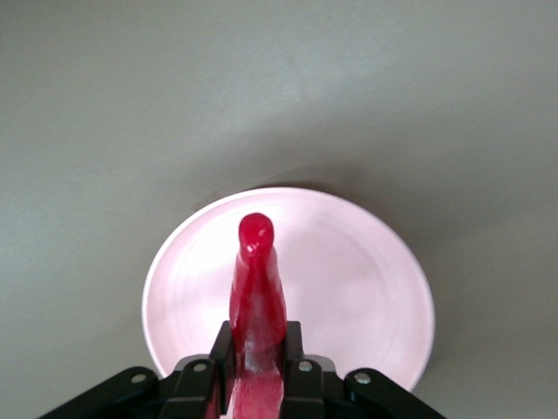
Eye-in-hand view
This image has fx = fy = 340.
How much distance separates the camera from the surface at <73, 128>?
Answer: 23.2 cm
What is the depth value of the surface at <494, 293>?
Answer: 23.9 cm
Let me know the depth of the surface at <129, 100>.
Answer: 22.4 cm
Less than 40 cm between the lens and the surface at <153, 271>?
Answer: yes
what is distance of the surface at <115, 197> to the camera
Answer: 24.3 cm
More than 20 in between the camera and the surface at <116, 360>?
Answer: no
